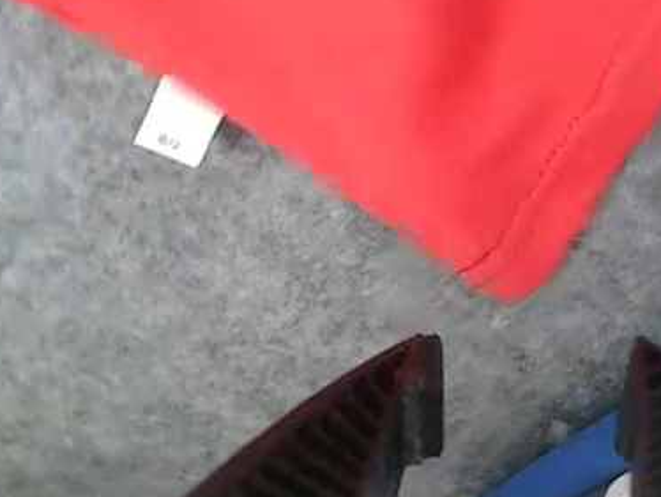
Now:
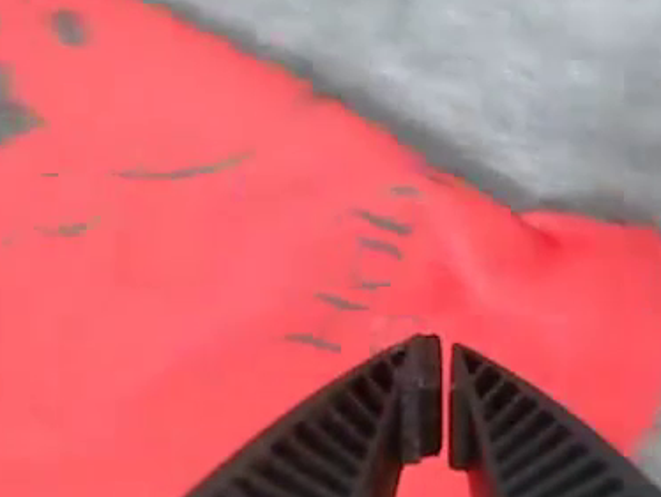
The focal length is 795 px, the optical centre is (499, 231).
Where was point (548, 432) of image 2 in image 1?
on the gripper
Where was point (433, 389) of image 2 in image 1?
on the gripper
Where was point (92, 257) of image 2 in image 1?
out of view
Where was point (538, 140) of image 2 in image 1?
out of view
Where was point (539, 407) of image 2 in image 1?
on the gripper
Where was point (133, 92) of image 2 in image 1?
out of view
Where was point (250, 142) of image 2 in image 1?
out of view
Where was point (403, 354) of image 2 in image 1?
on the gripper
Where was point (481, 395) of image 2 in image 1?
on the gripper
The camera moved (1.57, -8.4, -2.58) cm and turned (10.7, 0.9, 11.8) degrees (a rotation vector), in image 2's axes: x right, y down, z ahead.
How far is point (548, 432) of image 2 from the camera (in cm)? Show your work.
Same point in image 1: it moves with the camera, so can't triangulate
Depth by eye ≈ 10.8 cm
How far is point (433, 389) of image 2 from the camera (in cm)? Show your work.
Same point in image 1: it moves with the camera, so can't triangulate
Depth by eye ≈ 12.4 cm
